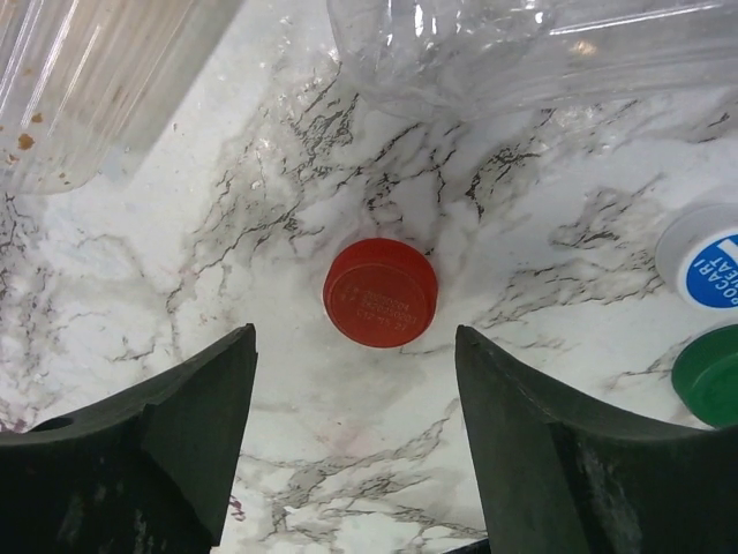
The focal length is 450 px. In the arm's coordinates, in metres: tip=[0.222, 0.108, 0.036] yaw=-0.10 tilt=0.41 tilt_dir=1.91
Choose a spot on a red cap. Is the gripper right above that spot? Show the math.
Red cap: at (381, 291)
Spot straight below the gripper: (362, 318)
Error right in the picture ≈ 0.006 m
Error up in the picture ≈ 0.012 m
Picture right, in the arm's axes = (cos(yaw), sin(yaw)) = (cos(-0.10), sin(-0.10)) = (0.995, -0.100)
Picture up, in the arm's axes = (-sin(yaw), cos(yaw)) = (0.100, 0.995)
Move = error right × picture right + error up × picture up = 0.006 × (0.995, -0.100) + 0.012 × (0.100, 0.995) = (0.007, 0.011) m
New position = tip + move = (0.222, 0.108) + (0.007, 0.011) = (0.229, 0.119) m
Length of the move = √(0.007² + 0.011²) = 0.013 m
Lined up (within 0.02 m)? 0.013 < 0.02, so yes
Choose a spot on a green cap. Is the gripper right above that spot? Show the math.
Green cap: at (706, 369)
Spot straight below the gripper: (362, 318)
Error right in the picture ≈ 0.117 m
Error up in the picture ≈ -0.013 m
Picture right, in the arm's axes = (cos(yaw), sin(yaw)) = (cos(-0.10), sin(-0.10)) = (0.995, -0.100)
Picture up, in the arm's axes = (-sin(yaw), cos(yaw)) = (0.100, 0.995)
Move = error right × picture right + error up × picture up = 0.117 × (0.995, -0.100) + (-0.013) × (0.100, 0.995) = (0.115, -0.025) m
New position = tip + move = (0.222, 0.108) + (0.115, -0.025) = (0.337, 0.083) m
Length of the move = √(0.115² + (-0.025)²) = 0.118 m
Lined up (within 0.02 m)? 0.118 ≥ 0.02, so no
